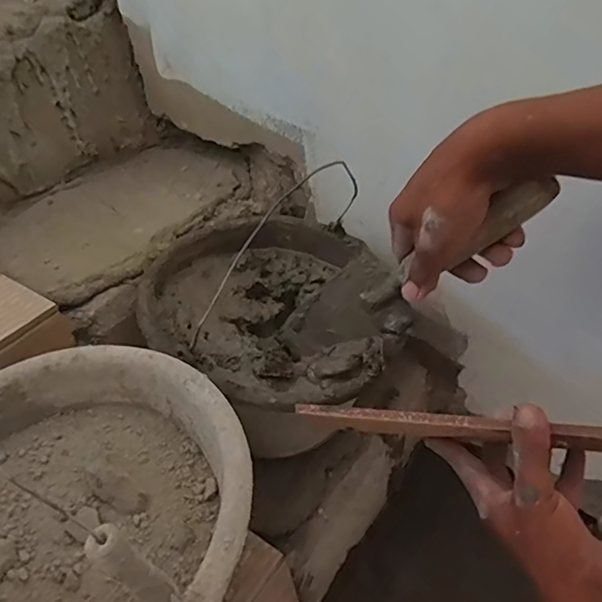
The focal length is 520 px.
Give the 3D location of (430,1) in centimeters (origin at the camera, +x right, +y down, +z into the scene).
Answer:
(11.6, -26.9, 46.9)

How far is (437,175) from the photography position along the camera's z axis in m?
0.35

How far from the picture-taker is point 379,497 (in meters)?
0.73

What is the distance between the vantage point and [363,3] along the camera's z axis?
51.1 cm

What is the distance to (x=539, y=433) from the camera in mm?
362

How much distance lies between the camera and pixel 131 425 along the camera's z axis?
0.46m

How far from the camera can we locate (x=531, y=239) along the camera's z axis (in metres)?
0.55

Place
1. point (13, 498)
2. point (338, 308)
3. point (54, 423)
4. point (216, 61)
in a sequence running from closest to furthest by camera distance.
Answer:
1. point (13, 498)
2. point (54, 423)
3. point (338, 308)
4. point (216, 61)

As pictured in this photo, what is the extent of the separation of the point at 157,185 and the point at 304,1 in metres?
0.31

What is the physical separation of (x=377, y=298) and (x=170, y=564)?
0.932ft

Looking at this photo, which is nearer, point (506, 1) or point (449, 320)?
point (506, 1)

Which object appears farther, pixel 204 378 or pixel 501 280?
pixel 501 280

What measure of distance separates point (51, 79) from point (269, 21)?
1.055ft

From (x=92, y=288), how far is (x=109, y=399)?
0.492 feet

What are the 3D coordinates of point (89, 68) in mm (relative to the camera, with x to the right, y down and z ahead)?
(-301, -330, 739)

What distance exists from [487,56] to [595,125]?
0.23 m

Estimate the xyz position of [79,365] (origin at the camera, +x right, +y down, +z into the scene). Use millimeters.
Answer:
(-192, 56, 451)

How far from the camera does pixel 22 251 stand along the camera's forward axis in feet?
2.04

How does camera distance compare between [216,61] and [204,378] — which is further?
[216,61]

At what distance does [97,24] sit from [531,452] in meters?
0.76

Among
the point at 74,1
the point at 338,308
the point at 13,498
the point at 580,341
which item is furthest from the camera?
the point at 74,1

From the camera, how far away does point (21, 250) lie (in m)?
0.63

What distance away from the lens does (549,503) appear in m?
0.35
